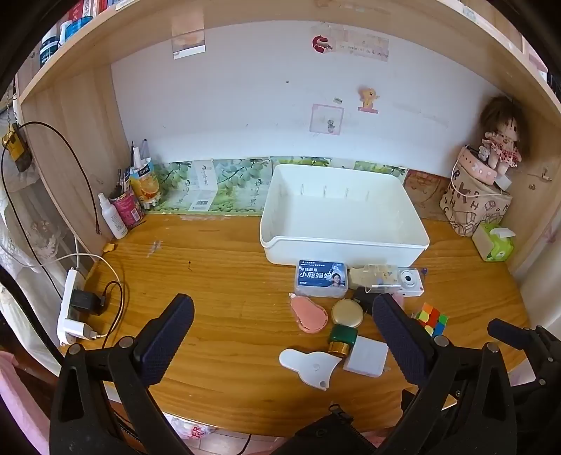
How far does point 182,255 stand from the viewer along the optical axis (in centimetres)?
42.6

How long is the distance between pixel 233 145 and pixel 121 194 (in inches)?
12.28

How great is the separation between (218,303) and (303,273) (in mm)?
157

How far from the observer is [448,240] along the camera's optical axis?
17.69 inches

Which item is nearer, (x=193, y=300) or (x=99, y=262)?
(x=193, y=300)

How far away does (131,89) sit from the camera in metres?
0.363

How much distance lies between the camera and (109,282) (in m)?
0.361

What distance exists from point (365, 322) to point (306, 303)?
0.108 m

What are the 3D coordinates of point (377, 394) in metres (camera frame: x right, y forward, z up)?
(0.145, 0.232, -0.242)

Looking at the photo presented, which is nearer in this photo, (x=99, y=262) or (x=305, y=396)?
(x=305, y=396)

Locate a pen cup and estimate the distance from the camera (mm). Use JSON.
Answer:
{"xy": [123, 207], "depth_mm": 443}

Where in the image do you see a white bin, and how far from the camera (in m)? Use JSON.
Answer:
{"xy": [345, 242], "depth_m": 0.337}

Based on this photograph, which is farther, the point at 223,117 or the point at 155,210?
the point at 155,210

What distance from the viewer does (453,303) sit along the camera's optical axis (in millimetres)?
325

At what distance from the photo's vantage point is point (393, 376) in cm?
25.0

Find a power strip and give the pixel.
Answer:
(68, 297)

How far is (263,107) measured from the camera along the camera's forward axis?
0.425 metres

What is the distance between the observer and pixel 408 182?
526 millimetres

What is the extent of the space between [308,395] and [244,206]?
1.441 ft

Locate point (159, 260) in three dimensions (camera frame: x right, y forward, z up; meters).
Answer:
(-0.265, 0.414, -0.058)
